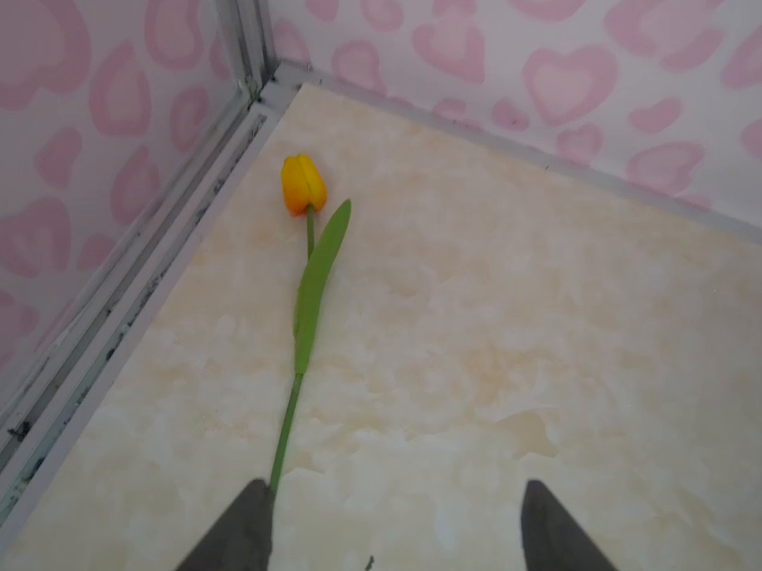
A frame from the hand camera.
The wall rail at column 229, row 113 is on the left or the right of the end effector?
Left.
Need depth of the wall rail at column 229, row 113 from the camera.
Around 400 mm.
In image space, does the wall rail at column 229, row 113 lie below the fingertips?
No.
